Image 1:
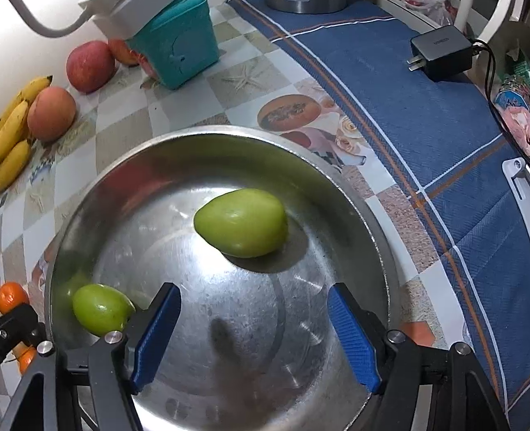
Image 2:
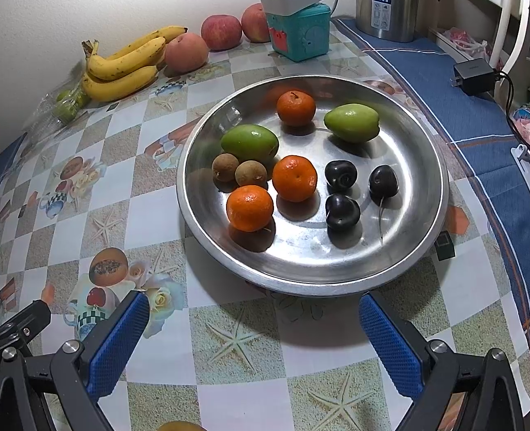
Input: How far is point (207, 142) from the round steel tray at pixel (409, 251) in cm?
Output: 20.1 centimeters
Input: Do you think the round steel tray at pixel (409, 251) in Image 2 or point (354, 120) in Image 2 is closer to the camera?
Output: the round steel tray at pixel (409, 251) in Image 2
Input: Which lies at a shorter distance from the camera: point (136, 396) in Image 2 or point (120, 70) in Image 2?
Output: point (136, 396) in Image 2
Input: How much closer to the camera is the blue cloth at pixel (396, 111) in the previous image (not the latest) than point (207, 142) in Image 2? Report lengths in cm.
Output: 4.8 centimeters
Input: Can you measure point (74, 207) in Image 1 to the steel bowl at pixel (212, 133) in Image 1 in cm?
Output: 12.1 centimeters
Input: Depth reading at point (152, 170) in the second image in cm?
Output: 26.0 centimeters
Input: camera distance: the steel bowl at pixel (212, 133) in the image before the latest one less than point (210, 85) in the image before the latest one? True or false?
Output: true
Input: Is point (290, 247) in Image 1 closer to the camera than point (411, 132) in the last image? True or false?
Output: true
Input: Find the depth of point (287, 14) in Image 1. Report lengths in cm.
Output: 26.7 centimeters
